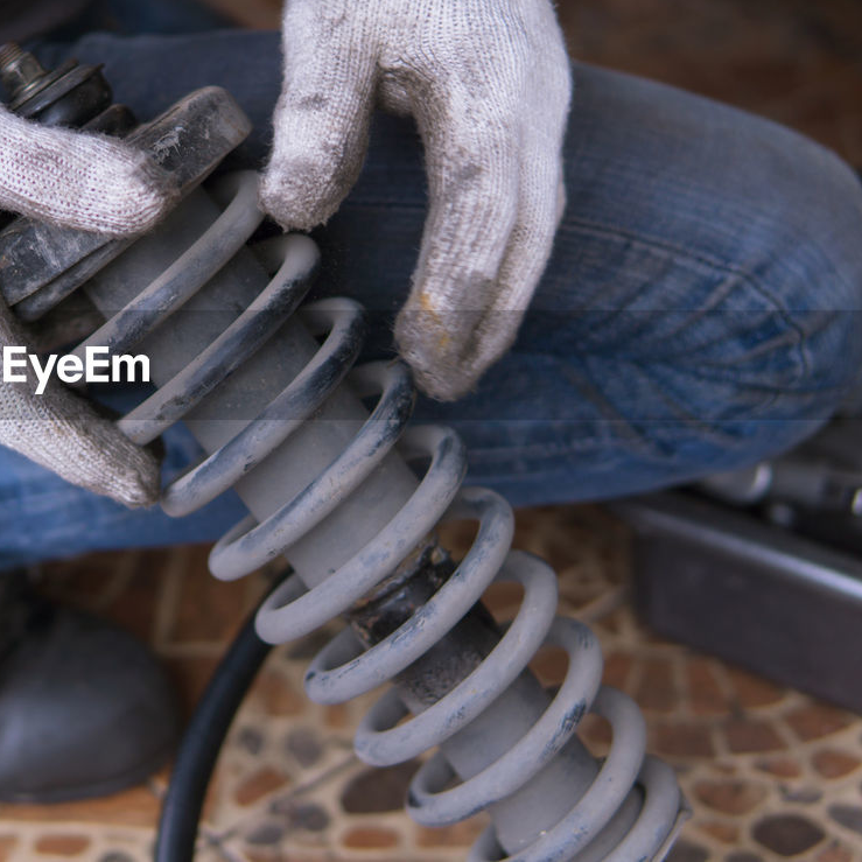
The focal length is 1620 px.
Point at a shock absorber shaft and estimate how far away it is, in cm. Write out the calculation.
Position in the image: (355, 510)
Endpoints: (26, 56), (605, 856)
Span in pixels = √((605 - 26)² + (856 - 56)²) = 988 px
Actual span ≈ 32.1 cm
Depth = focal length × actual span / span in pixels = 1620 × 32.1 / 988 = 52.6 cm
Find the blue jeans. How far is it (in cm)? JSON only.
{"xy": [579, 399], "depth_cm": 67.7}
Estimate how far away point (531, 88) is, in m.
0.537
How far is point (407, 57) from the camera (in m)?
0.533
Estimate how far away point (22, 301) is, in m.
0.521
